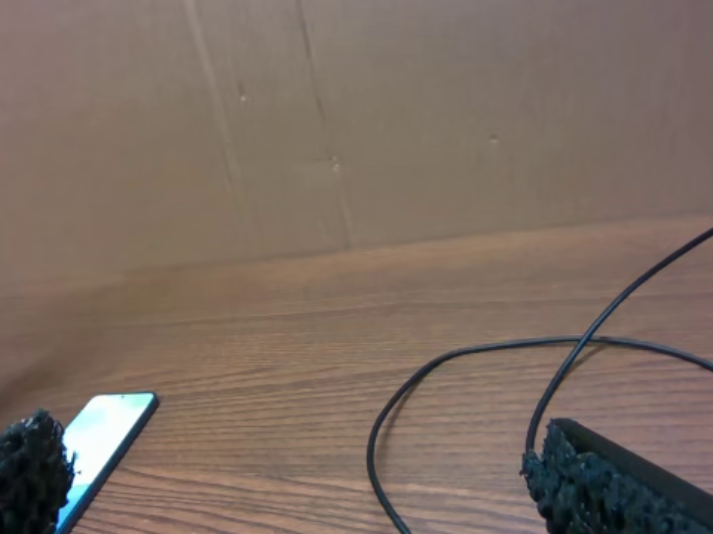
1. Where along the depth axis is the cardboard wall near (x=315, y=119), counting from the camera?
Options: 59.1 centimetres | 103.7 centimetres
59.1 centimetres
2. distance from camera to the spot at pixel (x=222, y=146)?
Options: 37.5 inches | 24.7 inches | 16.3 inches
24.7 inches
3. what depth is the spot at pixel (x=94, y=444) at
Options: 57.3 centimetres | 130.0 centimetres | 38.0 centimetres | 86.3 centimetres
38.0 centimetres
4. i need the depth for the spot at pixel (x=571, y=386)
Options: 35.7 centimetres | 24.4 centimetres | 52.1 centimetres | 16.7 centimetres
35.7 centimetres
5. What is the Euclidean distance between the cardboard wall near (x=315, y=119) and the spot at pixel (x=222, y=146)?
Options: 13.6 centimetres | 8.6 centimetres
13.6 centimetres
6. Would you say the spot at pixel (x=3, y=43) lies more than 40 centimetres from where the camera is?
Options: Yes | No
Yes
